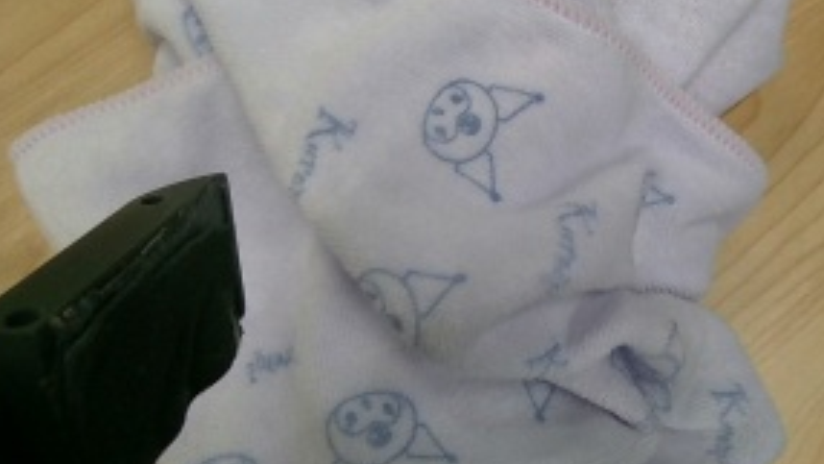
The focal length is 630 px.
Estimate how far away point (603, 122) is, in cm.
16.2
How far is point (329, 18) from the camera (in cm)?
15.8
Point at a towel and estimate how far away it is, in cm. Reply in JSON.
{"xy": [494, 128], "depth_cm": 15.1}
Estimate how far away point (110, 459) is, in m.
0.063
